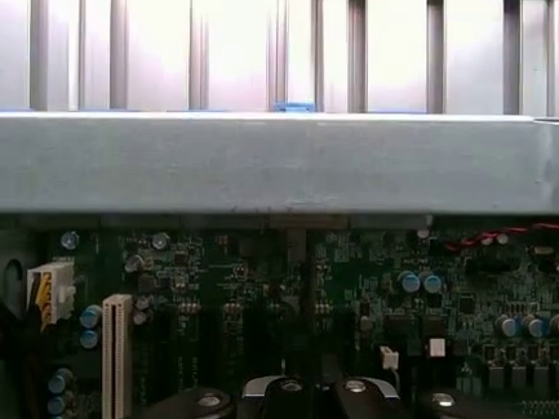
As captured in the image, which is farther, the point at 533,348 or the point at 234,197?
the point at 533,348

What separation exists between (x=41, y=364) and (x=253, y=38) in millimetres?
181

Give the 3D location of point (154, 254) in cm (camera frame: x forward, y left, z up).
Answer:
(23.6, 5.8, -2.1)

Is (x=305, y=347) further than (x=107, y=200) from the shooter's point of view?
Yes

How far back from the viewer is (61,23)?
0.245 m

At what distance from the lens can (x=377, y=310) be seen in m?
0.237

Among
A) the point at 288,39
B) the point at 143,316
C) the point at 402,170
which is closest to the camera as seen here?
the point at 402,170

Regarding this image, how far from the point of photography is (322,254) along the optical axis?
23.7 centimetres

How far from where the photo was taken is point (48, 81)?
24.6cm

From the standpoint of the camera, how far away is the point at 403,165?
3.36 inches

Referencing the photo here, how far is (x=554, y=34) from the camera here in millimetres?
249

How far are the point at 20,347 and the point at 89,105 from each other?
12.0cm

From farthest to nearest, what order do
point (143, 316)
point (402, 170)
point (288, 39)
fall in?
point (288, 39)
point (143, 316)
point (402, 170)

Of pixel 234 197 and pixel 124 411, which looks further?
pixel 124 411

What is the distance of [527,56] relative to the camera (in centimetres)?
24.9

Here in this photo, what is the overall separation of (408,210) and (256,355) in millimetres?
167

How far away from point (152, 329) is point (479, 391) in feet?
0.507

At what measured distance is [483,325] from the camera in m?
0.238

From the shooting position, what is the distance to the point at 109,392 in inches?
8.89

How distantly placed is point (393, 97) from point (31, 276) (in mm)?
183

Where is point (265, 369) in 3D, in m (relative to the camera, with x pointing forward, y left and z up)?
(0.237, 0.007, -0.074)

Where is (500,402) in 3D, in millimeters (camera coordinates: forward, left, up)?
(238, -103, -90)

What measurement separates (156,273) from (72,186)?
0.513 feet
